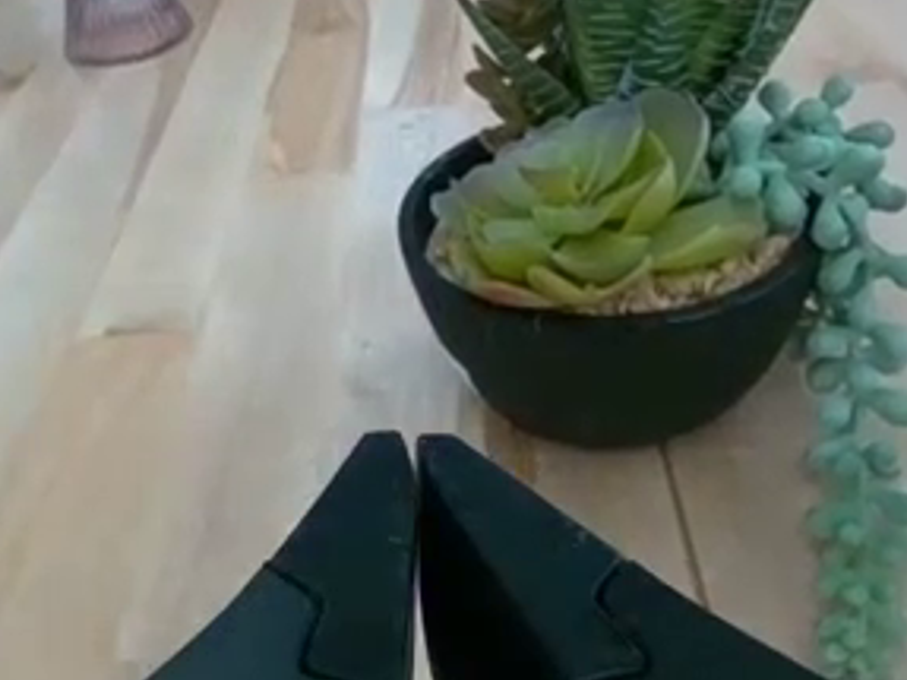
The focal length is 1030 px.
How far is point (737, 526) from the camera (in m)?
0.237
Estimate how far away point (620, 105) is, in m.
0.235
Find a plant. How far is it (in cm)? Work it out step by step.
Position in the image: (567, 219)
Endpoints: (439, 258), (702, 169)
Apparent size = sqrt((702 - 439)**2 + (258 - 169)**2) = 278 px
Real size ~ 6.0 cm
Distance from the camera = focal length * real size / apparent size = 1030 * 6.0 / 278 = 22.2 cm
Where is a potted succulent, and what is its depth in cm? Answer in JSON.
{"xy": [636, 235], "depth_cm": 22.0}
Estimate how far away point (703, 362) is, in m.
0.225
